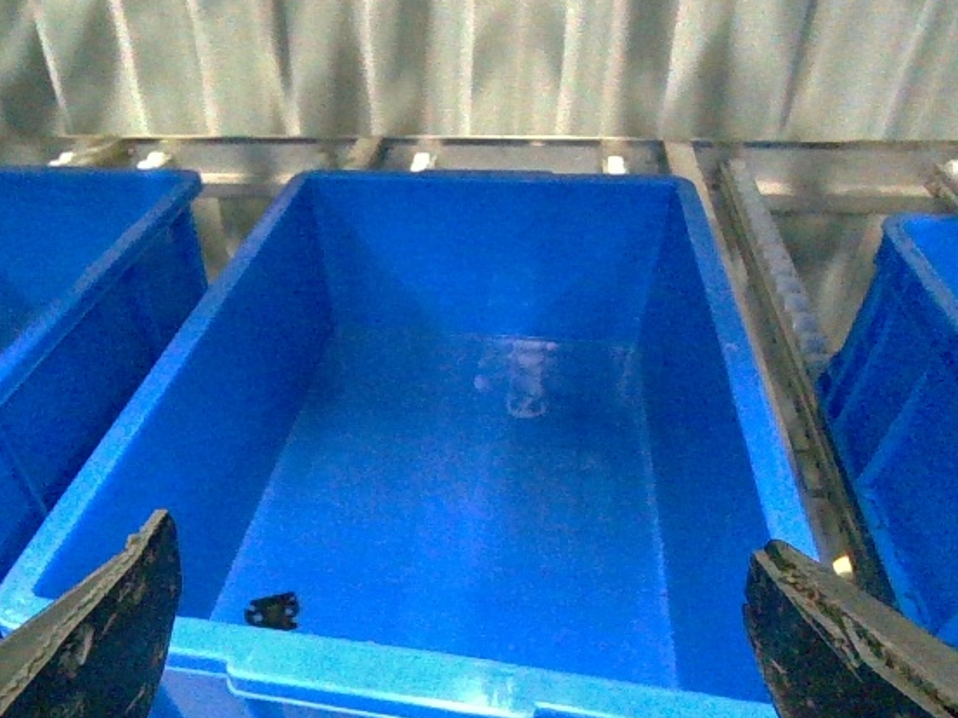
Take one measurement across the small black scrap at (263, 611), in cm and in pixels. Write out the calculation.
Real size ≈ 3.8 cm
Edges: (245, 611), (298, 611)
Size in pixels = 298 - 245 = 53 px
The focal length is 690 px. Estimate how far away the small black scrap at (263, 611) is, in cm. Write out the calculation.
Distance from the camera = focal length * real size / size in pixels = 690 * 3.8 / 53 = 49.5 cm
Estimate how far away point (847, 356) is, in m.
0.576
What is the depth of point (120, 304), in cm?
55.8
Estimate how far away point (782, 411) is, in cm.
58.9
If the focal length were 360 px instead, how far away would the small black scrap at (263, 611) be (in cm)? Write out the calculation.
Distance from the camera = focal length * real size / size in pixels = 360 * 3.8 / 53 = 25.8 cm
